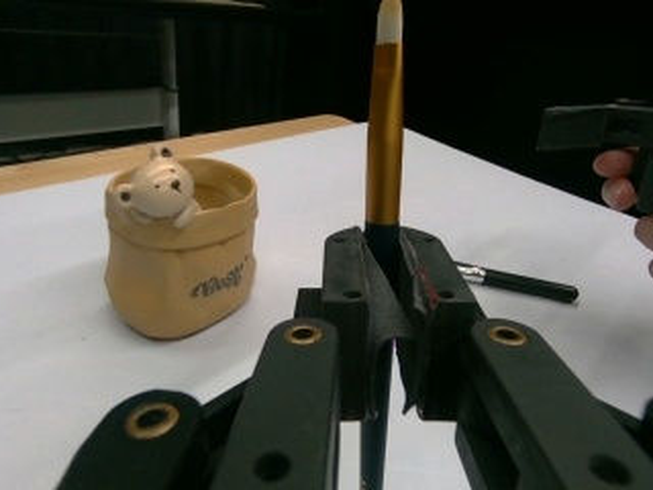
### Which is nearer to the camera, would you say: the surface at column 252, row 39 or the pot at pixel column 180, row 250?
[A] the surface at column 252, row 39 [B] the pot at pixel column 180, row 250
B

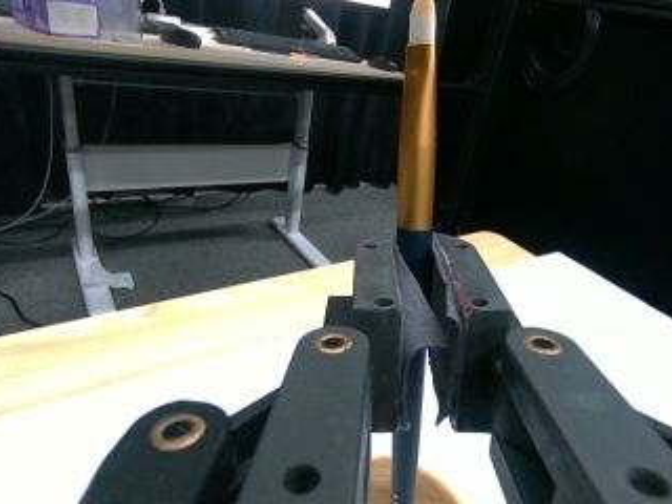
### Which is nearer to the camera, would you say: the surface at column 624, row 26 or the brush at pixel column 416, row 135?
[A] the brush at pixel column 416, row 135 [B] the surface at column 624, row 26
A

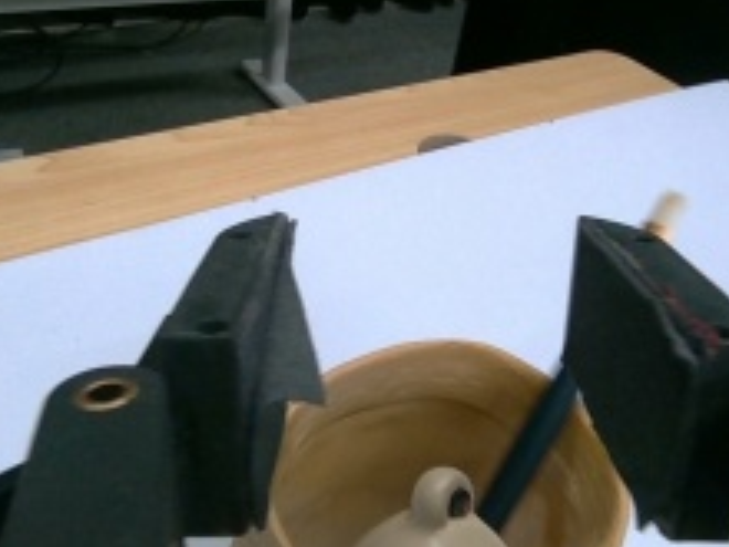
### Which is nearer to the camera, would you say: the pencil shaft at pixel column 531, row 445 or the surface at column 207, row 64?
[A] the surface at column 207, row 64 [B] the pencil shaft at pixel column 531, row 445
B

